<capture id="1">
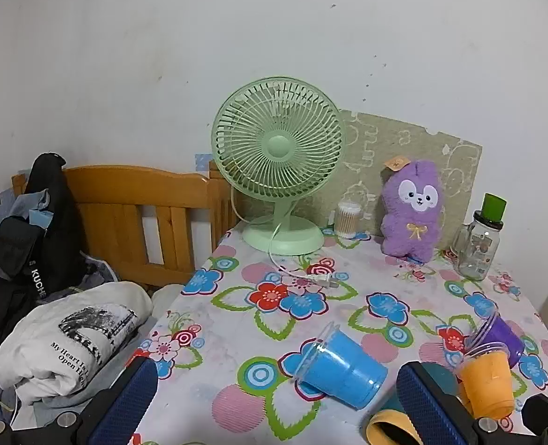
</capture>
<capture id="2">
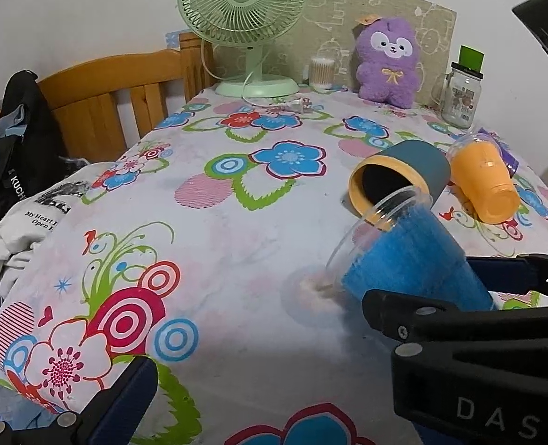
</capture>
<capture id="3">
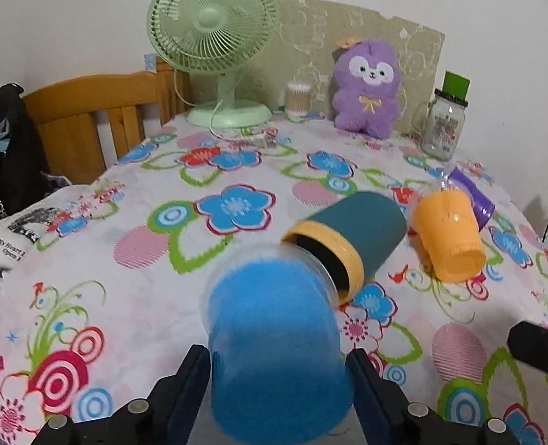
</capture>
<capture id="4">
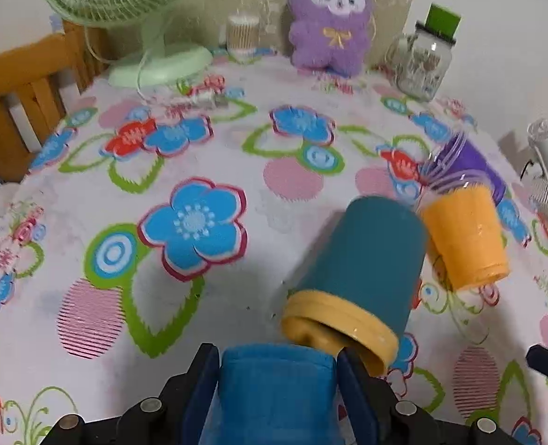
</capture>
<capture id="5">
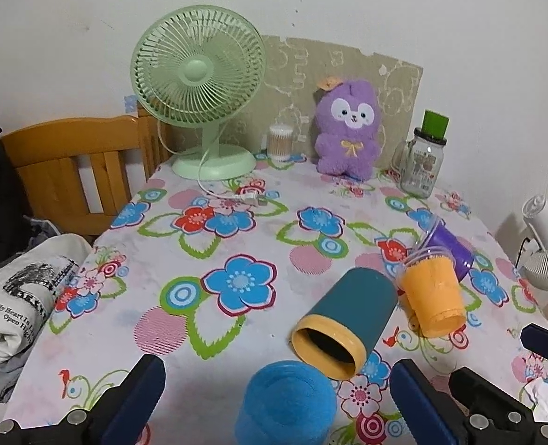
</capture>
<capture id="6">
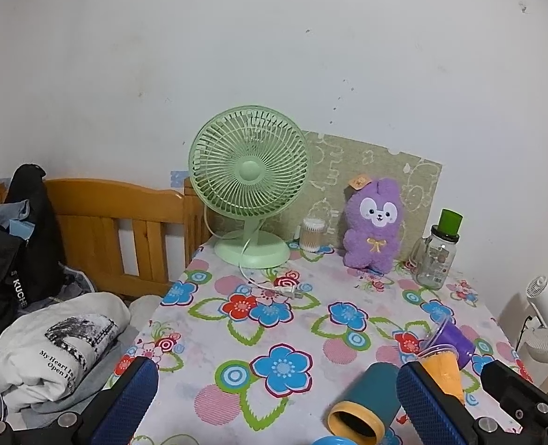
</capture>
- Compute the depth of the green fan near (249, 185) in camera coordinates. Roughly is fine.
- 50 centimeters
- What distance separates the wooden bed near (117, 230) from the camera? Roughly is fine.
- 78 centimeters
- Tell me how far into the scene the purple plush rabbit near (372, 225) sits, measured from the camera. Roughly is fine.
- 62 centimeters
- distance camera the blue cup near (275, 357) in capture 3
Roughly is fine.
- 9 centimeters
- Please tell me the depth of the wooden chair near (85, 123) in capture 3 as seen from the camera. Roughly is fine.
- 67 centimeters
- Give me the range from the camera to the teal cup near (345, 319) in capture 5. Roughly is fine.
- 21 centimeters
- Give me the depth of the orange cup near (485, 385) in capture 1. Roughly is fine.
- 21 centimeters
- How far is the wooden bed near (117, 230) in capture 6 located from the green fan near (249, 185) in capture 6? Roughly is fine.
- 52 centimeters
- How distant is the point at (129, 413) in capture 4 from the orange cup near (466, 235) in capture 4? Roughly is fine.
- 22 centimeters
